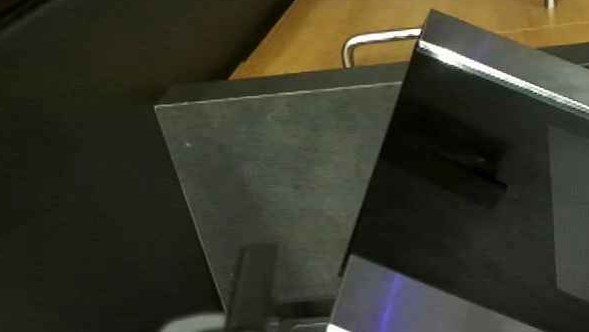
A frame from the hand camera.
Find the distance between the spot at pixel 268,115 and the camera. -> 566 millimeters.
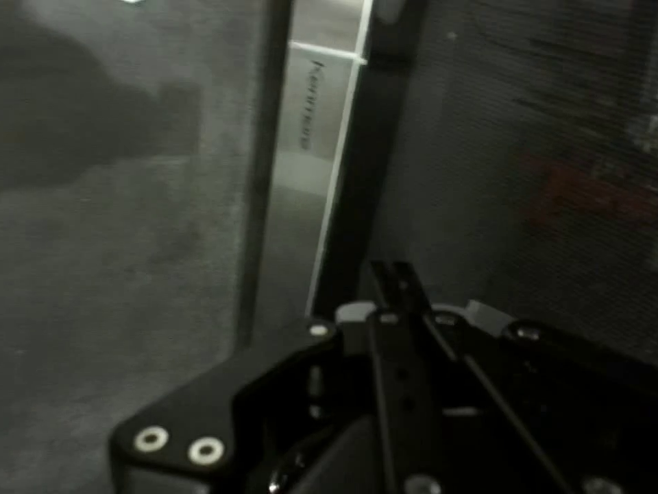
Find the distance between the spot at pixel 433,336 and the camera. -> 125 millimeters.
